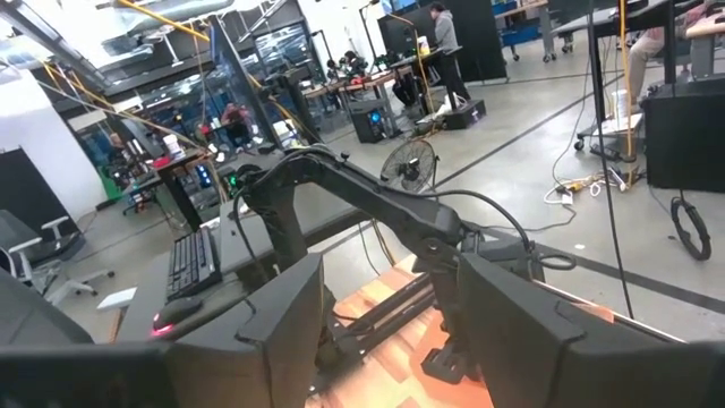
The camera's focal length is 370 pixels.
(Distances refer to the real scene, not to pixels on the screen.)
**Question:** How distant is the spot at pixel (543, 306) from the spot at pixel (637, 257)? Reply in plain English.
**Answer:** Taking depth into account, the spot at pixel (637, 257) and the spot at pixel (543, 306) are 2.26 m apart.

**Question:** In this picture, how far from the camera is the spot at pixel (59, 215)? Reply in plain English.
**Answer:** The spot at pixel (59, 215) sits 4.42 m from the camera.

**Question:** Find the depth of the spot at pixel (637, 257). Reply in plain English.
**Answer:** The z-distance from the camera to the spot at pixel (637, 257) is 1.84 m.

